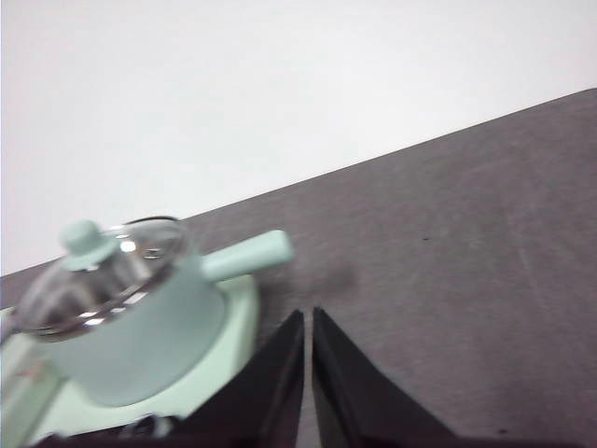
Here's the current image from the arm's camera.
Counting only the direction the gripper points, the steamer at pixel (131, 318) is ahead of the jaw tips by 16.9 cm.
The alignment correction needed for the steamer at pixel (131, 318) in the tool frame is 13.3 cm to the left and 11.2 cm down.
